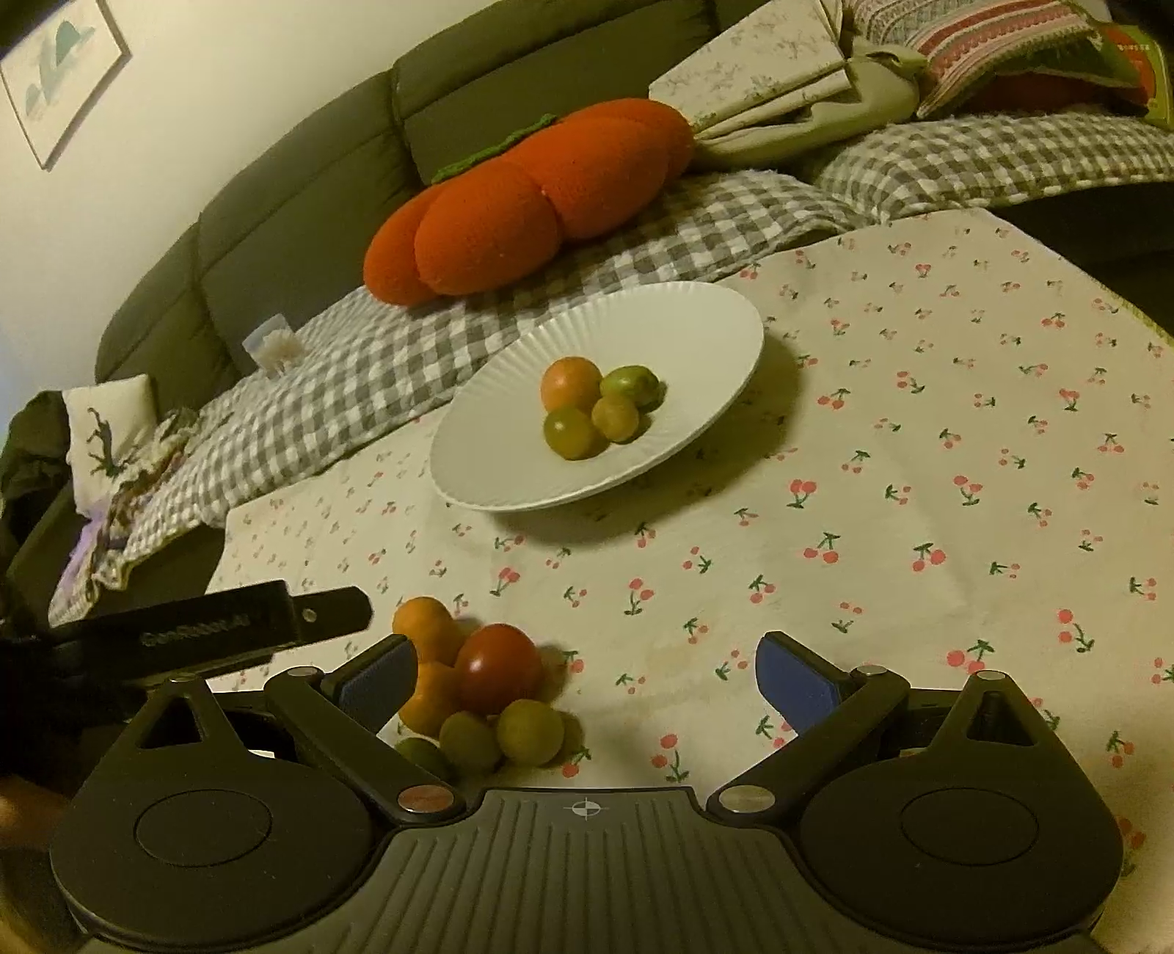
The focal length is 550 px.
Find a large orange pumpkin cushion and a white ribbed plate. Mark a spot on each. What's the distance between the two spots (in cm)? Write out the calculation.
Large orange pumpkin cushion: at (585, 173), depth ≈ 37.4 cm
White ribbed plate: at (695, 332), depth ≈ 31.9 cm
Difference across the image ≈ 17.1 cm
Depth difference = 37.4 - 31.9 = 5.5 cm
Distance = √(difference across the image² + depth difference²) = √(17.1² + 5.5²) = 18.0 cm
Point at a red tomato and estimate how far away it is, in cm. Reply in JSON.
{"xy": [499, 664], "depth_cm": 20.6}
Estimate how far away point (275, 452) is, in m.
0.50
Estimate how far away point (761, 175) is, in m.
0.45
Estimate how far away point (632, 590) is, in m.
0.24
